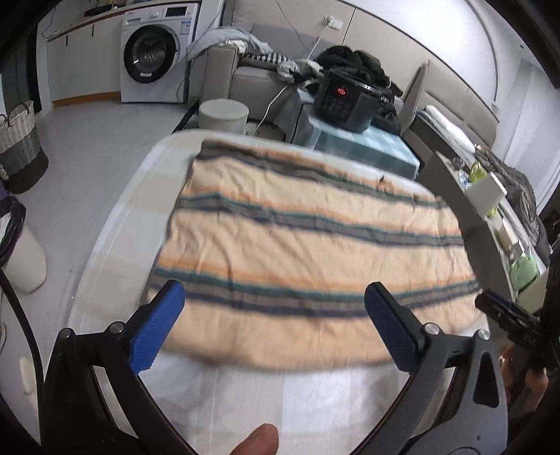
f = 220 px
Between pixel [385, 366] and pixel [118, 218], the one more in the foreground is pixel [385, 366].
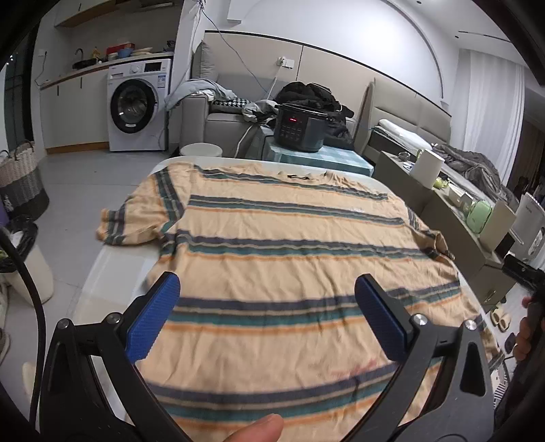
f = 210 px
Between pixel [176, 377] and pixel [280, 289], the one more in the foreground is pixel [176, 377].
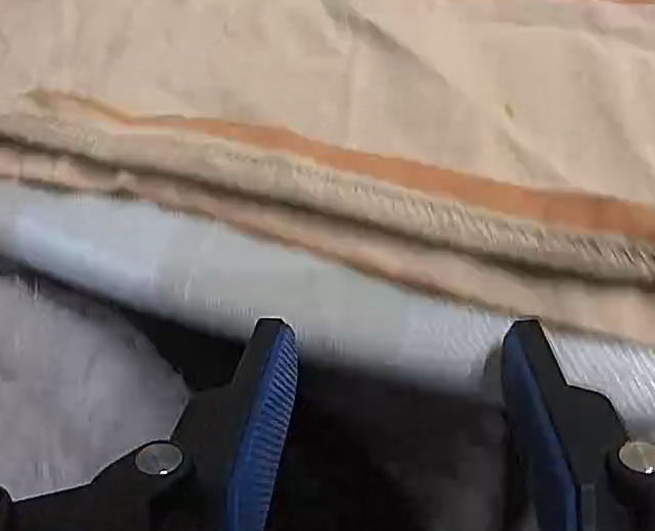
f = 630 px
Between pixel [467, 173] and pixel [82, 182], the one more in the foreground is pixel [467, 173].
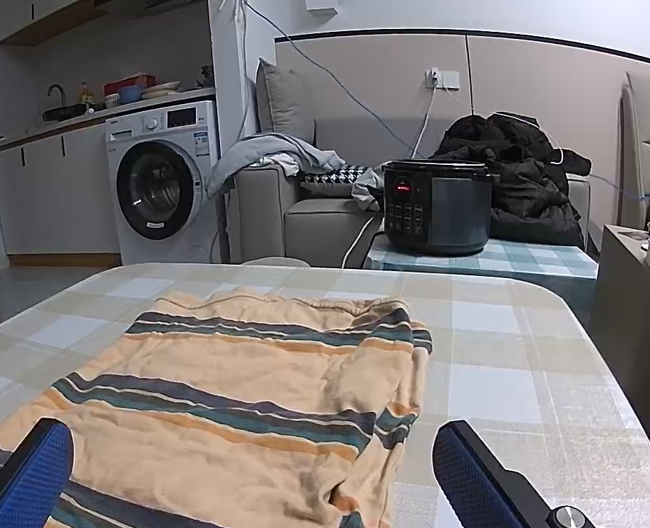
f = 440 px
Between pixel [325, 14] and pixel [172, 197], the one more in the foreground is pixel [172, 197].
